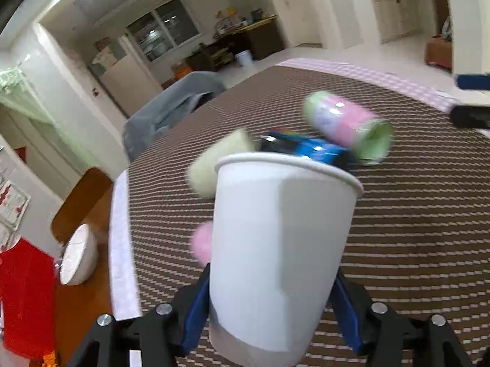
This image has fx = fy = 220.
For a 3 centimetres opening, is the white paper cup at (282,210) narrow enough?
Answer:
No.
I want to know how far the white paper cup at (282,210) is from the camera.
Answer:
Roughly 7.4 centimetres.
